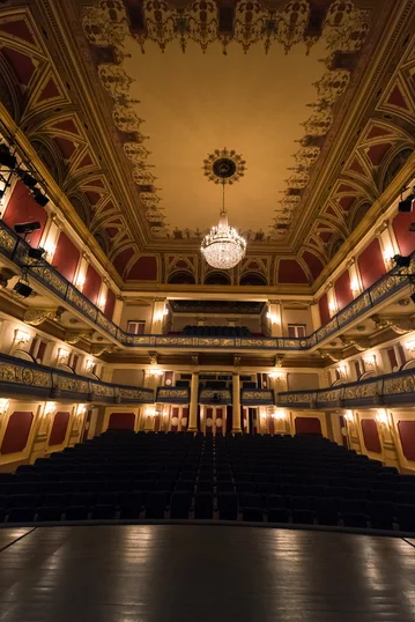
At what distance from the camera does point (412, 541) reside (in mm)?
3231

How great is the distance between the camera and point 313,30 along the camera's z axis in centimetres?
622

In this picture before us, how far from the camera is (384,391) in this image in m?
7.64

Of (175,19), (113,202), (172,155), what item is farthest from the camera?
(113,202)

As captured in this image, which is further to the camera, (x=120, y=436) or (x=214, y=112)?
(x=120, y=436)

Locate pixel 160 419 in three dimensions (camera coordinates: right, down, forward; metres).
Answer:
(-2.48, 5.68, 14.65)

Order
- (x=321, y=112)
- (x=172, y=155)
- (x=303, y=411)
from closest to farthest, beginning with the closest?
1. (x=321, y=112)
2. (x=172, y=155)
3. (x=303, y=411)

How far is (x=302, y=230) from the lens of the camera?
13.5 m

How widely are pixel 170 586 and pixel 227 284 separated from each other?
1488 centimetres

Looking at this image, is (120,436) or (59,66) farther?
(120,436)

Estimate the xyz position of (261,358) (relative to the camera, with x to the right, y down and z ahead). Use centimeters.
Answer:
(308, 268, 1538)

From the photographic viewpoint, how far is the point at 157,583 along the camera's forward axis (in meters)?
2.37

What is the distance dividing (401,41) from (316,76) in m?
1.90

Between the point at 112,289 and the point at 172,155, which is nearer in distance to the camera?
the point at 172,155

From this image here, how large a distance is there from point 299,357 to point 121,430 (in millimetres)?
9809

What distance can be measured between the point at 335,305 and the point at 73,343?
1199 cm

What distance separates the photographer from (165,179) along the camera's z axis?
10773 mm

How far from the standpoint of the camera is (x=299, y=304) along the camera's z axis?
16263 mm

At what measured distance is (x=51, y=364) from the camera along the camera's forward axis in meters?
10.1

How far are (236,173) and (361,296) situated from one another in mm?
6448

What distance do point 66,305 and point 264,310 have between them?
1265 centimetres

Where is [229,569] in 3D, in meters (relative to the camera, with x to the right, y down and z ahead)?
(0.21, 2.39, 2.60)

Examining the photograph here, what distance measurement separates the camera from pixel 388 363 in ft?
30.6
